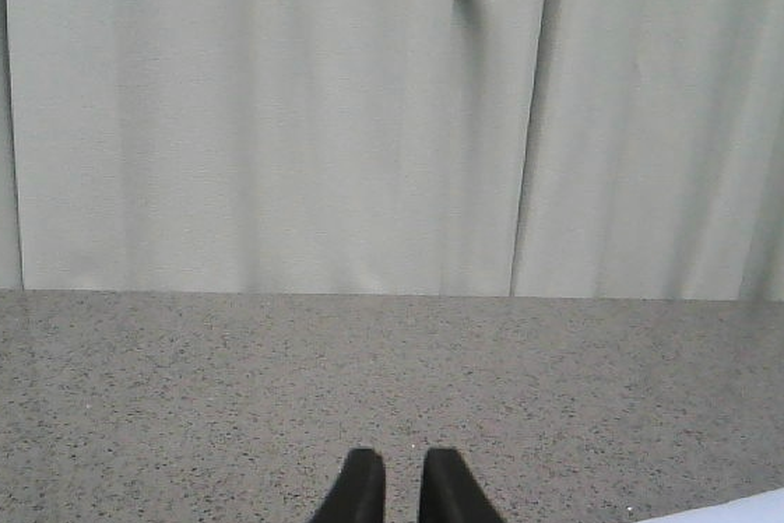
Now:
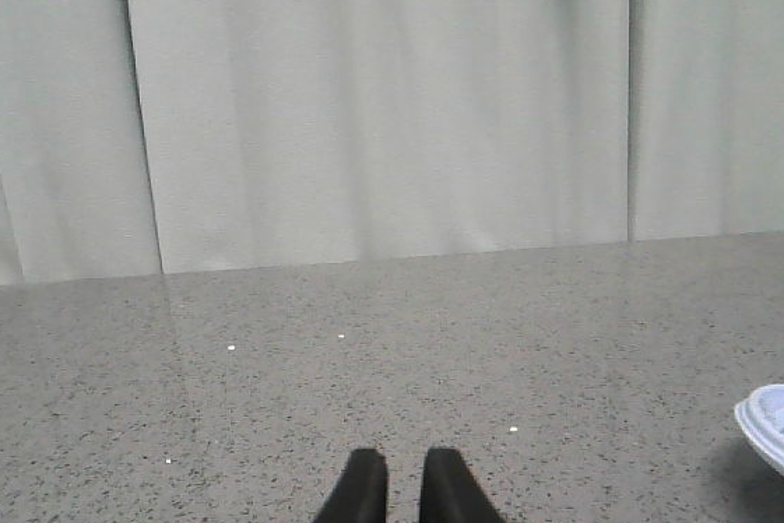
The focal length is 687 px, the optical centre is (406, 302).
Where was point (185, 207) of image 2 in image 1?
[53, 217]
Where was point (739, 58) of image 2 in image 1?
[631, 135]
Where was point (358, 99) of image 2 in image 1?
[257, 126]
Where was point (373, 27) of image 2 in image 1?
[281, 55]
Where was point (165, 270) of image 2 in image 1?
[26, 286]
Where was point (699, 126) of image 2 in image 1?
[587, 196]
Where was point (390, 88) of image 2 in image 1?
[292, 119]
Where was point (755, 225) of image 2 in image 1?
[625, 290]
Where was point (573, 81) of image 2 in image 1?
[476, 139]
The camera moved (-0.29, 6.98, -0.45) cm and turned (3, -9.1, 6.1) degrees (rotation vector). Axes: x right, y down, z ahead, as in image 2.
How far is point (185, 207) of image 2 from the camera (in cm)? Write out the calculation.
Match in image 1: (53, 217)
Lens distortion: small
Corrected for the turn = (53, 217) rotated by (-3, 9.1, -6.1) degrees = (178, 287)
Parallax in y = 287 - 207 = 80 px
Pixels from centre = 287 - 302 = -15 px
Depth = (focal length × move down - pixels from centre × move ahead) / parallax = (687 × 6.98 - (-15) × (-0.45)) / 80 = (4795.26 - 6.75) / 80 = 4788.51 / 80 = 59.9 cm
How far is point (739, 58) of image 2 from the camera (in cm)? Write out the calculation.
Match in image 1: (631, 135)
Lens distortion: small
Corrected for the turn = (631, 135) rotated by (-3, 9.1, -6.1) degrees = (737, 133)
Parallax in y = 133 - 58 = 75 px
Pixels from centre = 133 - 302 = -169 px
Depth = (focal length × move down - pixels from centre × move ahead) / parallax = (687 × 6.98 - (-169) × (-0.45)) / 75 = (4795.26 - 76.05) / 75 = 4719.21 / 75 = 62.9 cm
